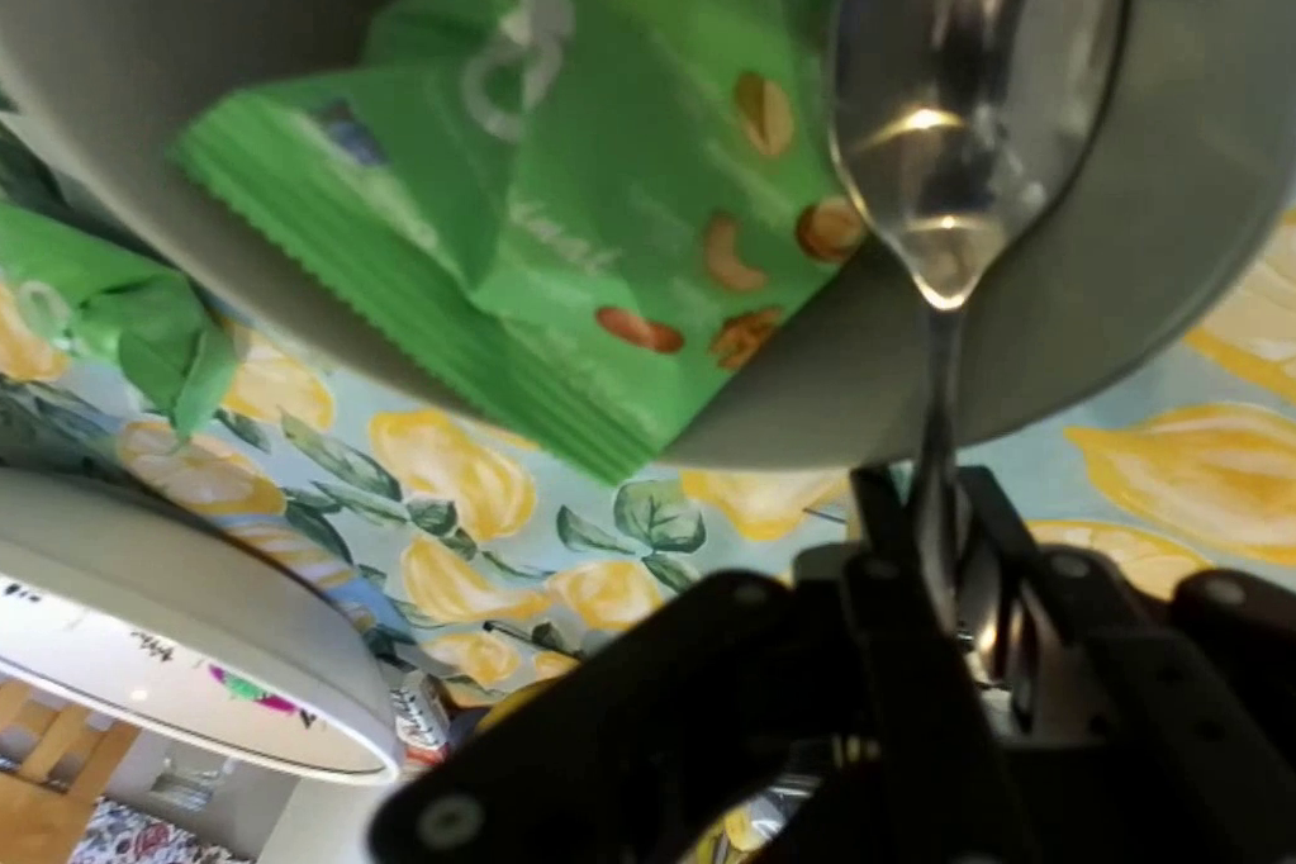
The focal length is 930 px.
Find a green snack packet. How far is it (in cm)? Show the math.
Pixel: (114, 308)
Edges: (63, 349), (133, 252)
Size in pixels = √((133 − 63)² + (349 − 252)²) = 120 px
Real size ≈ 3.7 cm
Depth = focal length × real size ÷ size in pixels = 930 × 3.7 ÷ 120 = 28.7 cm
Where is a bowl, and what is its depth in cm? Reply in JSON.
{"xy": [119, 36], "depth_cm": 12.4}
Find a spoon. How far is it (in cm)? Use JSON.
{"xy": [976, 32], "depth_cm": 12.2}
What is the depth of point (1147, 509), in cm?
25.7
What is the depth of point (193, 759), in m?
0.692
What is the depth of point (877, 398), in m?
0.153
